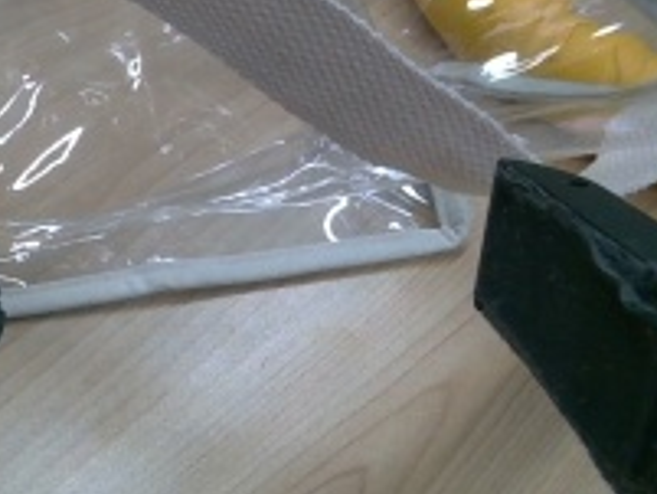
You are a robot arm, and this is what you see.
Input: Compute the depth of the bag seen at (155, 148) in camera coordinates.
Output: 260 mm
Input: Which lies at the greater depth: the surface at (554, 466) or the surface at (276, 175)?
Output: the surface at (276, 175)
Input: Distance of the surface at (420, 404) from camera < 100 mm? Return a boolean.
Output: false
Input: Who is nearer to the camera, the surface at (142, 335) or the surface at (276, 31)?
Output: the surface at (276, 31)
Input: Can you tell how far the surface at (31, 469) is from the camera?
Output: 194 mm
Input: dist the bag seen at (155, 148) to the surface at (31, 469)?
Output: 122 mm
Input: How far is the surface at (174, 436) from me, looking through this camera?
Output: 208 mm
